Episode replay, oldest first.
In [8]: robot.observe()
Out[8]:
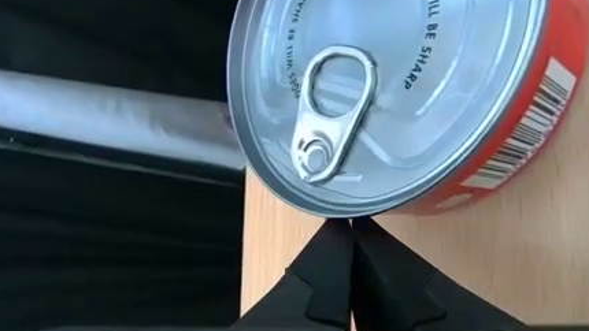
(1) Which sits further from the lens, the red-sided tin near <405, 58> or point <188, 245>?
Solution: point <188, 245>
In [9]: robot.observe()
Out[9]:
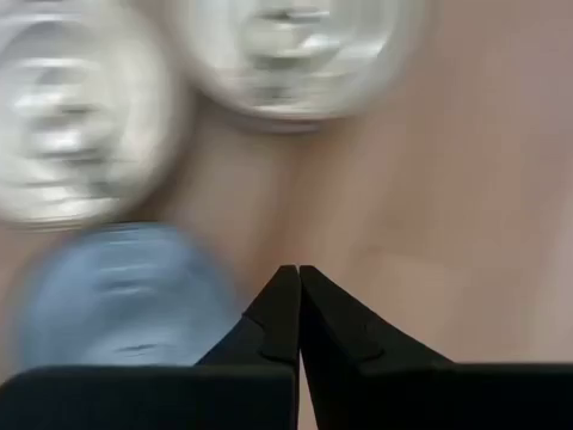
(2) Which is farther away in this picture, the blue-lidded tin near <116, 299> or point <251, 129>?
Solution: point <251, 129>
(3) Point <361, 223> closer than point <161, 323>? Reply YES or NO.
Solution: NO
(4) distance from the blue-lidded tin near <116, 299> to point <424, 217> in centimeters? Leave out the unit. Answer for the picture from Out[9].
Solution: 13.3
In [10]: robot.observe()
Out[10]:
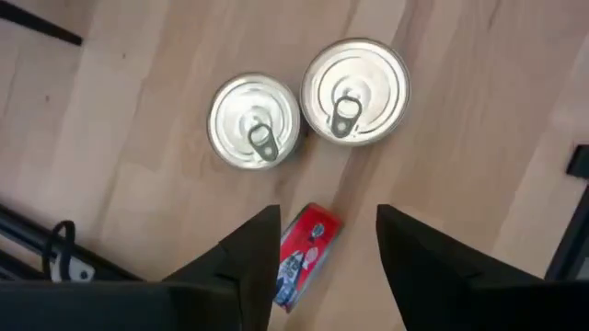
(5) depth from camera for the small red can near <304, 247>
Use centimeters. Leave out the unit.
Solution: 20.7
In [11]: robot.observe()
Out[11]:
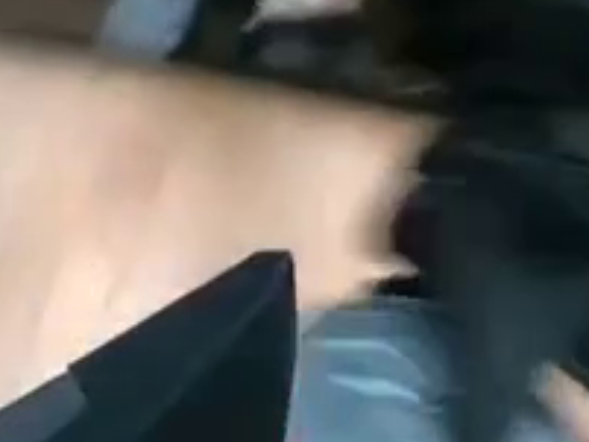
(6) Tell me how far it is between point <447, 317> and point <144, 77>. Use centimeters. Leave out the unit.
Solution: 51.5
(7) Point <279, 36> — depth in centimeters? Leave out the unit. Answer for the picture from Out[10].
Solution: 28.9
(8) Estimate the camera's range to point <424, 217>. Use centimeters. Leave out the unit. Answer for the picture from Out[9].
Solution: 17.8
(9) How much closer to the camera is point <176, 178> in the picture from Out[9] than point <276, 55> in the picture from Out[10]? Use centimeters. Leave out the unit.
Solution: 12.7
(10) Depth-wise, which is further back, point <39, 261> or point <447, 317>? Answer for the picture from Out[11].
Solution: point <39, 261>
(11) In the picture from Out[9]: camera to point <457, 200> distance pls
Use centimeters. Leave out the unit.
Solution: 18.0
